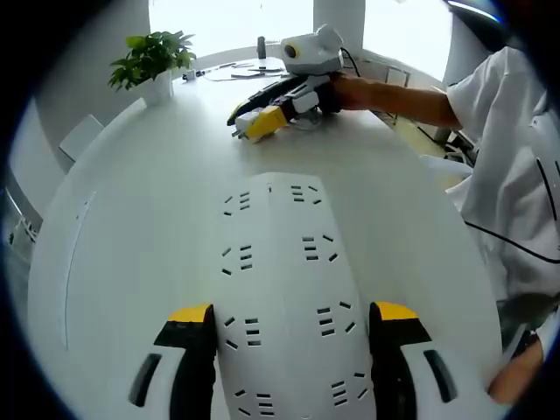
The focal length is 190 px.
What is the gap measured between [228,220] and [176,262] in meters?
0.069

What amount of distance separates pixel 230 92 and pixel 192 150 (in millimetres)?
311

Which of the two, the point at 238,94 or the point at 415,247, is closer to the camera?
the point at 415,247

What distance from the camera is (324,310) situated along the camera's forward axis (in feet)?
0.308

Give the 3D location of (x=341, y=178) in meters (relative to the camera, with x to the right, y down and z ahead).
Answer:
(0.059, -0.045, 0.194)

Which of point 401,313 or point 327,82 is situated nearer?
point 401,313

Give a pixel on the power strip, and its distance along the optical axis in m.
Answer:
(284, 289), 0.099 m

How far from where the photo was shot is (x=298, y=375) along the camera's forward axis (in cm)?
7.0

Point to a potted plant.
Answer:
(153,61)

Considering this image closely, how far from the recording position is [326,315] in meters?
0.092

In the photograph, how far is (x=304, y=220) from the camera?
12.7 cm

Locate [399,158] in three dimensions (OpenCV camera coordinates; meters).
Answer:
(0.159, -0.088, 0.220)

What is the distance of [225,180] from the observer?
7.68 inches

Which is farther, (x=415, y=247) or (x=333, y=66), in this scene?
(x=333, y=66)

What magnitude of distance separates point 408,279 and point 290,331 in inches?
4.33

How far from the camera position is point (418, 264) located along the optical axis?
0.440 ft

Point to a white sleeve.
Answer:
[476, 98]

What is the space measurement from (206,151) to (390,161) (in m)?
0.257

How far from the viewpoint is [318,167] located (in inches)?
8.06

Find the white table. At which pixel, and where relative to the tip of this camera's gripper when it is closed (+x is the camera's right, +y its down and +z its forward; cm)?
[157, 175], offset (-18.4, -11.4, 8.7)

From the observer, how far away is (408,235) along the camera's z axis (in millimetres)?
152
